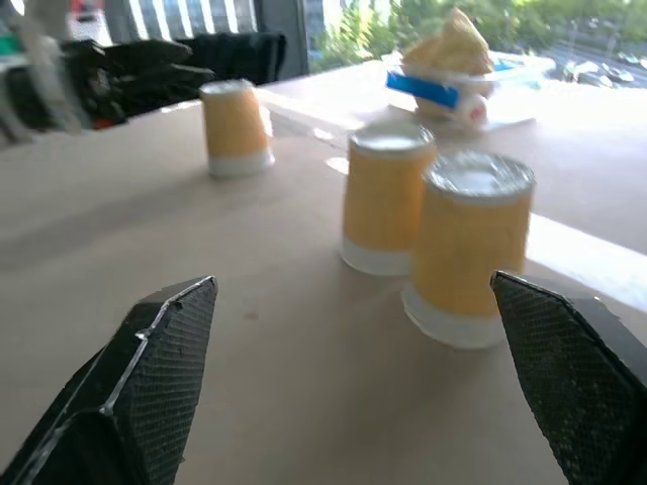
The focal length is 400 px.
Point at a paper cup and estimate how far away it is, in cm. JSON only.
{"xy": [239, 151], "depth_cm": 40.9}
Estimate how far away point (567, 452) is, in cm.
7.1
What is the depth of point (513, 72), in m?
0.445
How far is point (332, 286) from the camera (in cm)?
25.3
